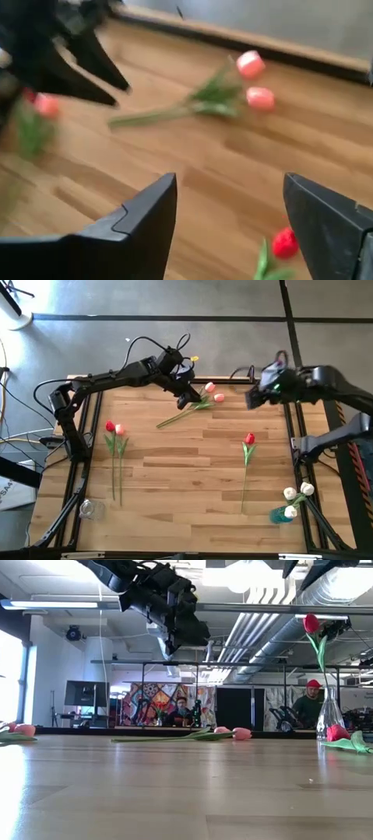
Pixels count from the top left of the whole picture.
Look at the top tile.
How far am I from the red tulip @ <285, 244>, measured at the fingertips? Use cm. 29.6 centimeters, roughly.
